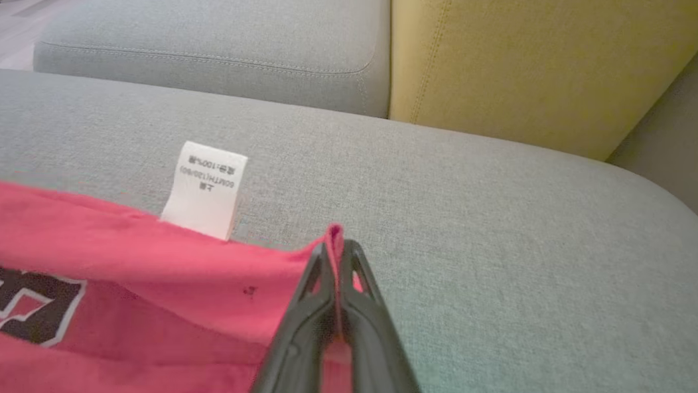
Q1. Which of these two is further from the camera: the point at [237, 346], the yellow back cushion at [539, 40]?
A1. yellow back cushion at [539, 40]

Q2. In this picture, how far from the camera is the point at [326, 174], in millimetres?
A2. 245

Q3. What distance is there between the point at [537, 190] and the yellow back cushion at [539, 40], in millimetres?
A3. 185

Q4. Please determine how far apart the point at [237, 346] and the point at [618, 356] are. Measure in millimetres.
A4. 199

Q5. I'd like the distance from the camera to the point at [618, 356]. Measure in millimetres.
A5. 172

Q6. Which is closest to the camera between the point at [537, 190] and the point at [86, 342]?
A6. point at [86, 342]

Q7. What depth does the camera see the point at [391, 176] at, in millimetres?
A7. 254

